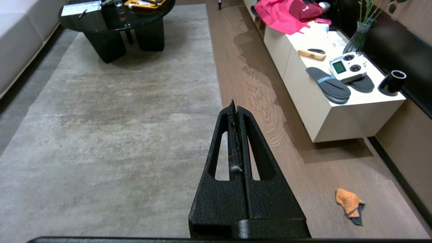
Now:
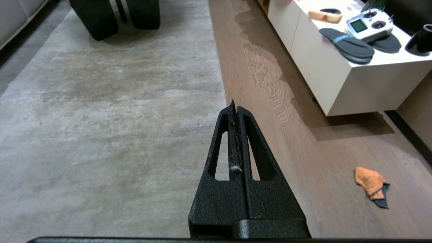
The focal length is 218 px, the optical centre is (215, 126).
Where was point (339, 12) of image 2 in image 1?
[323, 52]
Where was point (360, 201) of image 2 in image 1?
[339, 219]
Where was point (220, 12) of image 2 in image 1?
[220, 34]
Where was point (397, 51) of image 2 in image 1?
[371, 91]
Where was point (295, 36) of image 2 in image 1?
[287, 66]
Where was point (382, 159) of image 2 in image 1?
[360, 181]
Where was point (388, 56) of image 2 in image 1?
[363, 95]
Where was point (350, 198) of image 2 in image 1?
[331, 216]
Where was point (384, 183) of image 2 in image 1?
[359, 203]
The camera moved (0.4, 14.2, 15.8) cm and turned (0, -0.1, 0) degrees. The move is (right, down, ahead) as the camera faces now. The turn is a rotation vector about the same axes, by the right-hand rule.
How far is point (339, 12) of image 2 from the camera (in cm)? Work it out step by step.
Same point in image 1: (323, 52)
Lens distortion: small
Corrected for the turn = (323, 52) rotated by (0, 0.1, 0) degrees = (323, 52)
Parallax in y = 52 - 12 = 40 px
Pixels from centre = 52 - 126 = -74 px
Depth = (focal length * move down - pixels from centre * move ahead) / parallax = (218 * 14.2 - (-74) * 15.8) / 40 = (3095.6 - (-1169.2)) / 40 = 4264.8 / 40 = 106.6 cm
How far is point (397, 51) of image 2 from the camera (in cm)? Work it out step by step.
Same point in image 1: (371, 91)
Lens distortion: small
Corrected for the turn = (371, 91) rotated by (0, 0.1, 0) degrees = (372, 91)
Parallax in y = 91 - 51 = 40 px
Pixels from centre = 91 - 126 = -35 px
Depth = (focal length * move down - pixels from centre * move ahead) / parallax = (218 * 14.2 - (-35) * 15.8) / 40 = (3095.6 - (-553)) / 40 = 3648.6 / 40 = 91.2 cm
